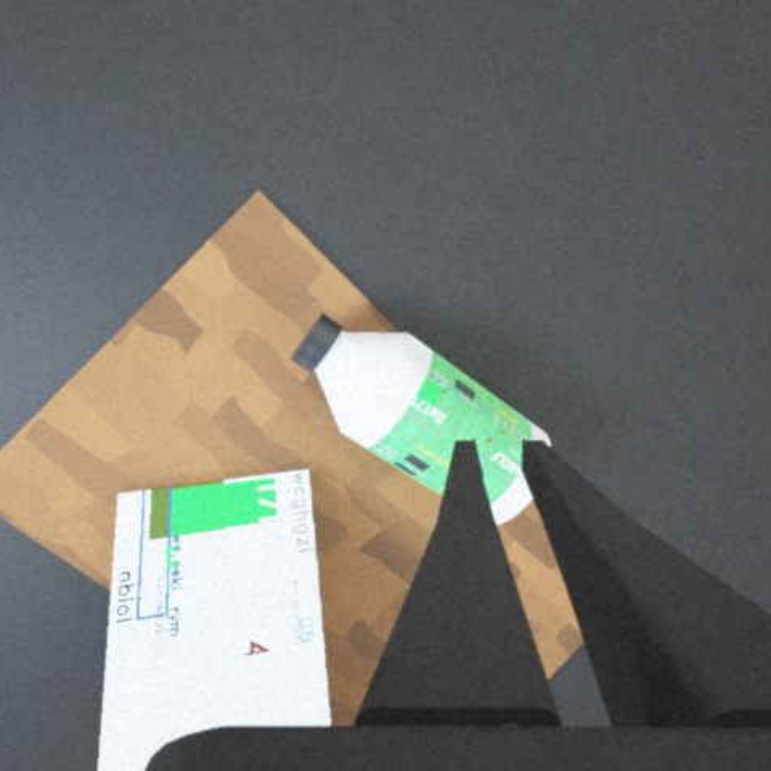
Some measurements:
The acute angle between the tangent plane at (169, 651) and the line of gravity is 54 degrees.
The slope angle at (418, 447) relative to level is 24 degrees.
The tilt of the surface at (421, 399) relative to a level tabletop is 15 degrees.
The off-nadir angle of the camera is 13 degrees.
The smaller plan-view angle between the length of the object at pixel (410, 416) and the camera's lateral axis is 36 degrees.
